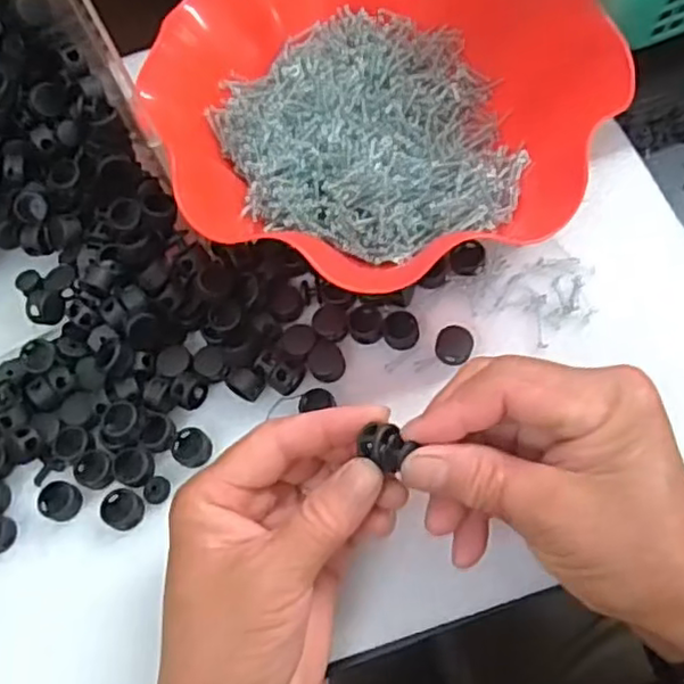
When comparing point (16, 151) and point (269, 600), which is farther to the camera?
point (16, 151)

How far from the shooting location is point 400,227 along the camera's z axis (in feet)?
1.137

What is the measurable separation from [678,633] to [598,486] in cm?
5.5

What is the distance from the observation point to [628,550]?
22.3cm

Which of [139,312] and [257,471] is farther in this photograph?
[139,312]

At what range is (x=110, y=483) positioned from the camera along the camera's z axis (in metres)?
0.333

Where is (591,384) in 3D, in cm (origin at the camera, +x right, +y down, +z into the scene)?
(8.1, 1.4, 23.2)

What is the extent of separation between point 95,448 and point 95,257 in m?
0.095

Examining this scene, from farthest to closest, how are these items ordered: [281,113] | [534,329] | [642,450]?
[281,113], [534,329], [642,450]

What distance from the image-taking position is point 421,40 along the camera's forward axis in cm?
41.1

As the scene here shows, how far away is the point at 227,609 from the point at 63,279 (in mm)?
201

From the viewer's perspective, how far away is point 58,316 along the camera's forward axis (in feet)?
1.171

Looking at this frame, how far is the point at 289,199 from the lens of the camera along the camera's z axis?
0.355m

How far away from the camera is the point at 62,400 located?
352 mm

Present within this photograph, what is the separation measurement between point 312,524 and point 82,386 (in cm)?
15.9

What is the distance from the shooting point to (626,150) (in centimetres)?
37.7

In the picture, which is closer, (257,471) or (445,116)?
(257,471)

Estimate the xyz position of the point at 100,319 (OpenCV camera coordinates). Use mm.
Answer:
(-116, -11, 351)

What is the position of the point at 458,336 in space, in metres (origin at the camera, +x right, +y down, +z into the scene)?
(0.054, -0.003, 0.334)

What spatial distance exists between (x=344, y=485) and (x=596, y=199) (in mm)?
205

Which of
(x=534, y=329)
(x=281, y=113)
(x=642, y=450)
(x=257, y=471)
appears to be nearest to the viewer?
(x=642, y=450)

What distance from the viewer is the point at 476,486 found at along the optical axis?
0.243 meters
